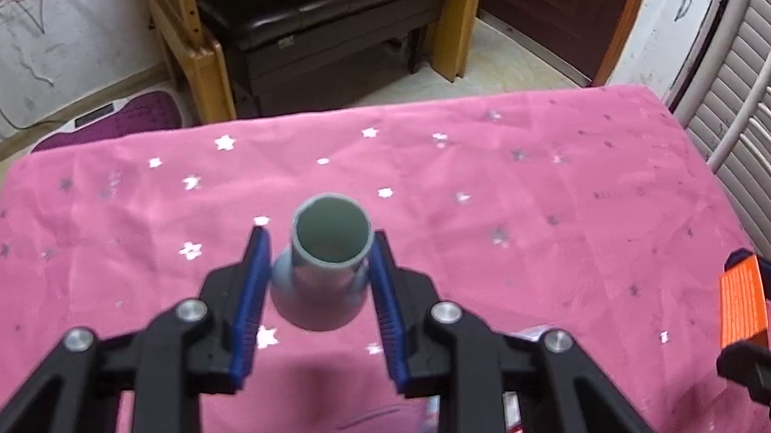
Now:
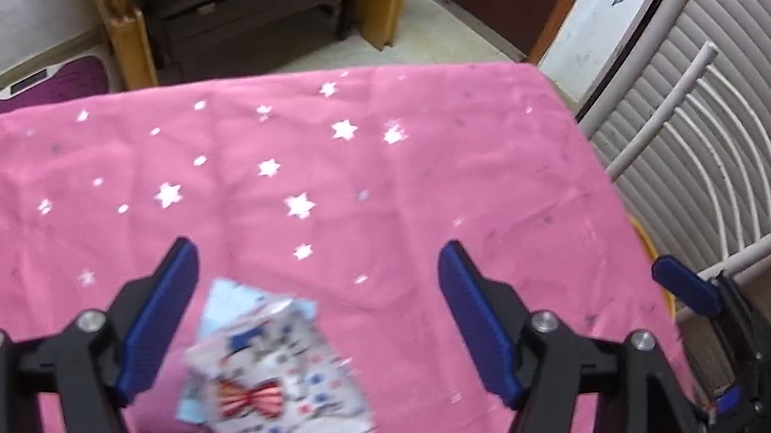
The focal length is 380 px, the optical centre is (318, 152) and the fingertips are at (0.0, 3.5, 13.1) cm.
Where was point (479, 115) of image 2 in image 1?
[622, 137]
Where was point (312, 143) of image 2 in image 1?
[491, 169]
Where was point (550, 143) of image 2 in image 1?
[679, 160]
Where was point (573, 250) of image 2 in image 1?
[712, 256]
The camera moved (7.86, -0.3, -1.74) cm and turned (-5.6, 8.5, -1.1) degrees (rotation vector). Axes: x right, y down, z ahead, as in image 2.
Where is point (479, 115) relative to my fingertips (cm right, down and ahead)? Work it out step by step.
Match in image 1: (622, 137)
Lens distortion: too large to triangulate
Depth ≈ 27.8 cm
Right of the camera ≈ 12.7 cm
Down from the camera ≈ -2.9 cm
From the fingertips = (right, down, depth) − fingertips = (12.7, -2.9, 27.8) − (0.0, 3.5, 13.1) = (12.7, -6.4, 14.7) cm
Would the fingertips close on that exact spot? no
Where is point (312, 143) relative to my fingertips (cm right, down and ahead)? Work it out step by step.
Match in image 1: (491, 169)
Lens distortion: too large to triangulate
Depth ≈ 24.3 cm
Right of the camera = (x − centre x) × depth ÷ focal length = (312 − 318) × 24.3 ÷ 380 = -0.4 cm
Down from the camera = (y − centre y) × depth ÷ focal length = (143 − 152) × 24.3 ÷ 380 = -0.6 cm
From the fingertips = (right, down, depth) − fingertips = (-0.4, -0.6, 24.3) − (0.0, 3.5, 13.1) = (-0.4, -4.1, 11.2) cm
Would the fingertips close on that exact spot? no
